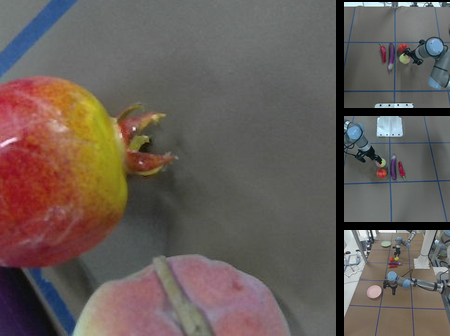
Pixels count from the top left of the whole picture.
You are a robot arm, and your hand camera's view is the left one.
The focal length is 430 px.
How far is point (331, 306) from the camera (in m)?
0.184
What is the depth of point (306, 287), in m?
0.187
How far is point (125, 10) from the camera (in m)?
0.202
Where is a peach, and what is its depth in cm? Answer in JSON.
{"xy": [203, 302], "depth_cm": 15.3}
